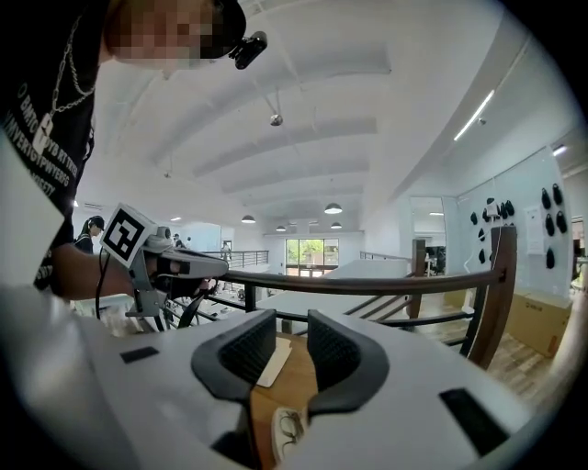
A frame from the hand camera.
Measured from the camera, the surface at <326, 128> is two hundred forty-one centimetres away.
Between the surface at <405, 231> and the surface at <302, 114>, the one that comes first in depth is the surface at <302, 114>.
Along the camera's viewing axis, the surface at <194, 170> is three hundred fifty-nine centimetres out.
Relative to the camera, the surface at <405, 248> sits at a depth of two hundred thirty-nine centimetres.
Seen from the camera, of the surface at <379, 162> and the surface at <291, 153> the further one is the surface at <291, 153>.
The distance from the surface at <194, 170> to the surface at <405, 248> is six hundred six centimetres.
